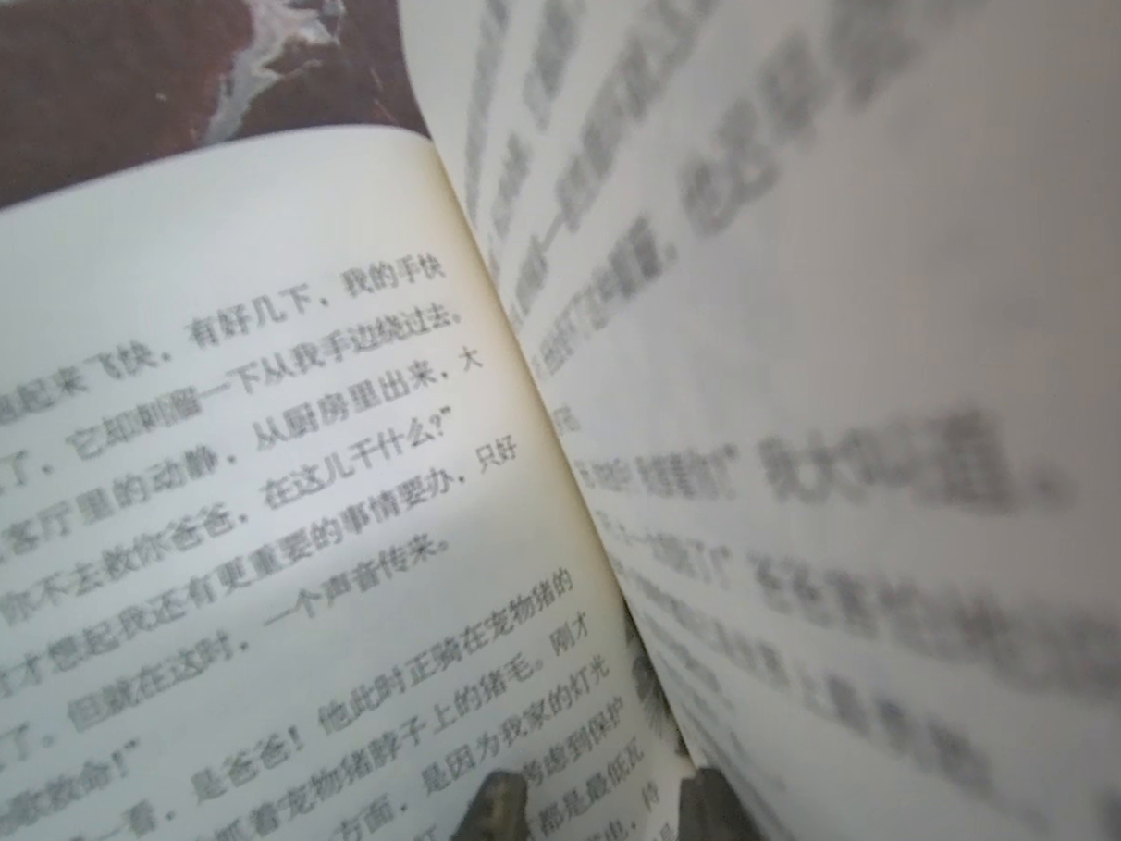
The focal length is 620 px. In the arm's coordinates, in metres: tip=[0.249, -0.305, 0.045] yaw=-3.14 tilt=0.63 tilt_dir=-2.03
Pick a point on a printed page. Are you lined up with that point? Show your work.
Printed page: at (166, 586)
Spot straight below the gripper: (593, 785)
Offset right in the picture: about -0.059 m
Offset up in the picture: about 0.031 m
Picture right, in the arm's axes = (cos(yaw), sin(yaw)) = (cos(-3.14), sin(-3.14)) = (-1.000, -0.002)
Picture up, in the arm's axes = (-sin(yaw), cos(yaw)) = (0.002, -1.000)
Move = offset right * picture right + offset up * picture up = -0.059 * (-1.000, -0.002) + 0.031 * (0.002, -1.000) = (0.059, -0.031) m
New position = tip + move = (0.249, -0.305) + (0.059, -0.031) = (0.308, -0.336) m
Distance to move = sqrt(0.059^2 + (-0.031)^2) = 0.067 m
Lined up (within 0.02 m)? 0.067 >= 0.02, so no
